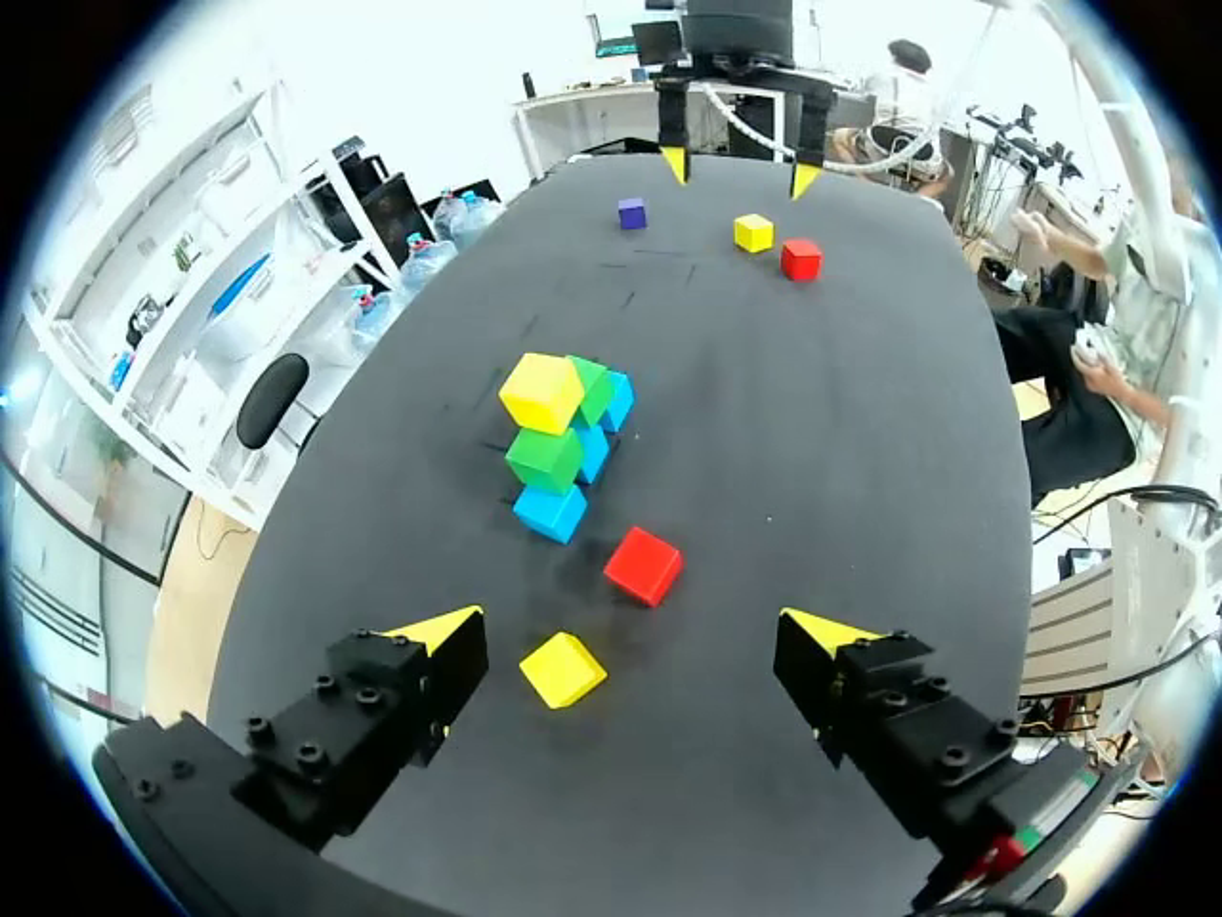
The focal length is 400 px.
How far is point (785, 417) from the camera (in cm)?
26.7
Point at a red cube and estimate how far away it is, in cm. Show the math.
Position in the image: (642, 564)
Opposite edges: (618, 549), (671, 583)
Apparent size = sqrt((671 - 618)**2 + (583 - 549)**2) = 63 px
Physical size ~ 3.3 cm
Depth = focal length * physical size / apparent size = 400 * 3.3 / 63 = 21.0 cm
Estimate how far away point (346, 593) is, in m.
0.25
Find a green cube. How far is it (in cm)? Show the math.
Position in the image: (545, 459)
Opposite edges: (506, 461), (581, 461)
Apparent size = 581 - 506 = 75 px
Physical size ~ 4.2 cm
Depth = focal length * physical size / apparent size = 400 * 4.2 / 75 = 22.4 cm
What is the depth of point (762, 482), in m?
0.25
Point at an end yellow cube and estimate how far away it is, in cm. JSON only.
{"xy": [753, 230], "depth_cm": 34.4}
